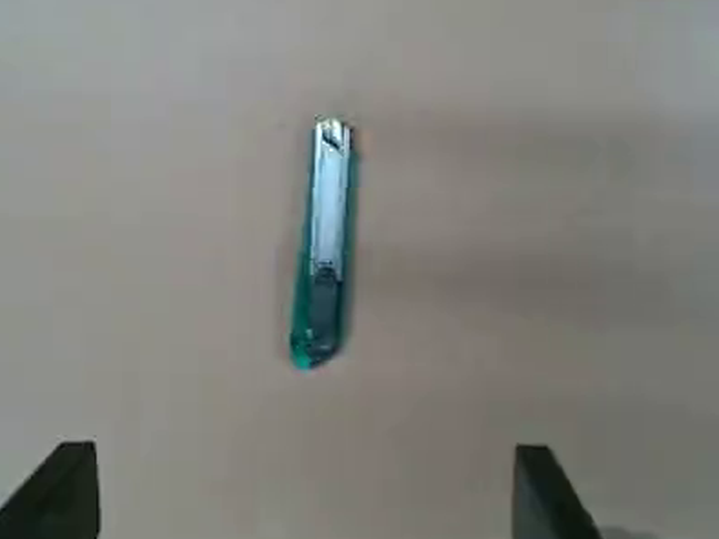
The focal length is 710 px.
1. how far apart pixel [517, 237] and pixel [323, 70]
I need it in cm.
17.5 cm
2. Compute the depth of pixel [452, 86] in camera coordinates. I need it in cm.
46.3 cm
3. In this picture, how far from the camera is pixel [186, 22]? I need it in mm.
451 mm
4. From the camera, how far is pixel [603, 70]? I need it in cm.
46.1 cm
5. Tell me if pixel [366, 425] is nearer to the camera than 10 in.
no
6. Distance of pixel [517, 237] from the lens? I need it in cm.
48.9 cm
